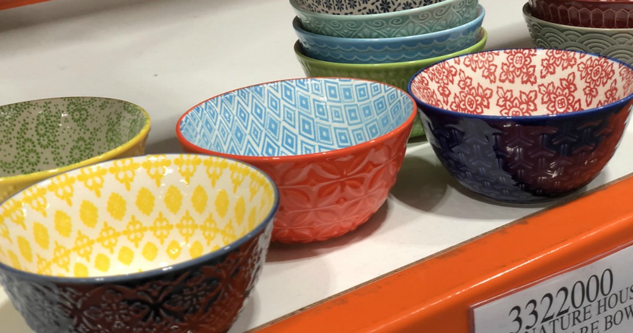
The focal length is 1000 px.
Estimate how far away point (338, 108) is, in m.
0.737
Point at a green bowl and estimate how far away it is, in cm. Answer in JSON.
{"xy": [382, 69], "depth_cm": 72.7}
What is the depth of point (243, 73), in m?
0.954
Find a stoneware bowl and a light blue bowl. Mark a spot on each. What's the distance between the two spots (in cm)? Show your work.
Stoneware bowl: at (310, 146), depth ≈ 74.9 cm
Light blue bowl: at (296, 118), depth ≈ 74.8 cm
Difference across the image ≈ 2.4 cm
Depth difference = 74.9 − 74.8 = 0.1 cm
Straight-line distance = √(difference across the image² + depth difference²) = √(2.4² + 0.1²) = 2.4 cm
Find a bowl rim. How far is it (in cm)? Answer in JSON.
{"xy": [299, 156], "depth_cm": 58.9}
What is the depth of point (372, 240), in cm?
64.4
